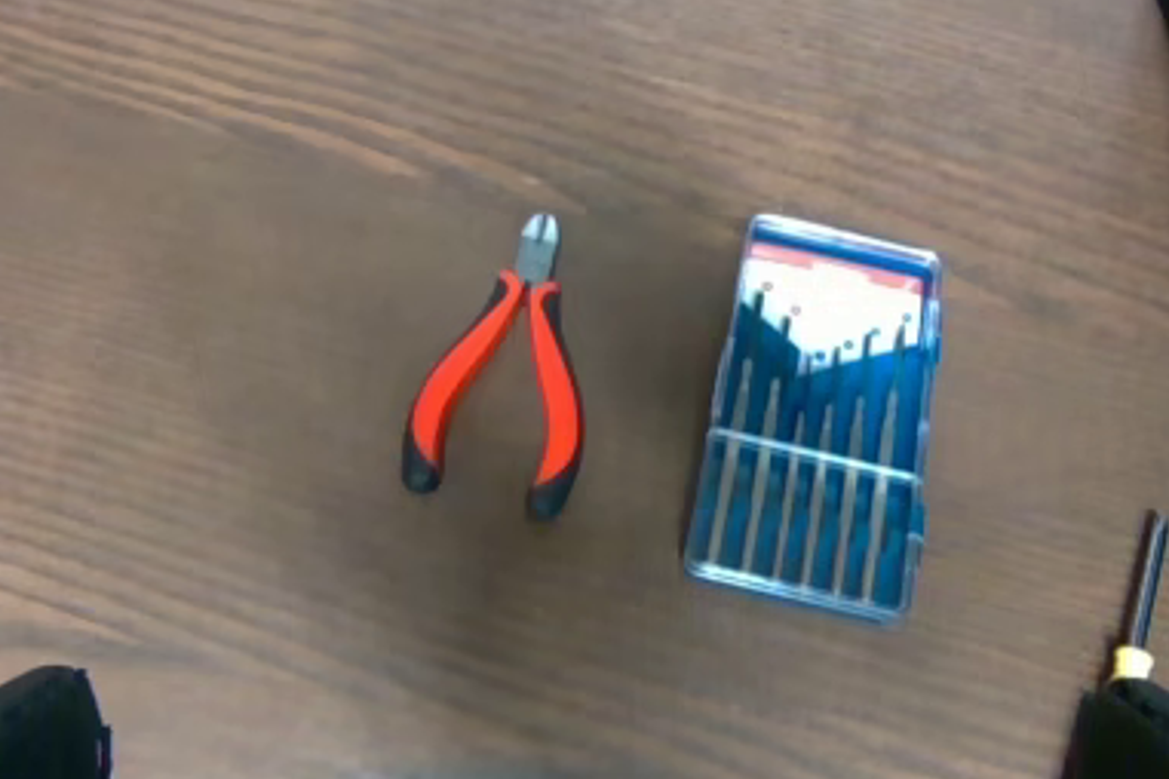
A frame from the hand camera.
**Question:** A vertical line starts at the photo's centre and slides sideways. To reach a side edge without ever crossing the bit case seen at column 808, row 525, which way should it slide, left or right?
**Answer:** left

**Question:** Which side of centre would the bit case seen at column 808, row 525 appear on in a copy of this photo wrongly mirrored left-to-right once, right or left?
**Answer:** left

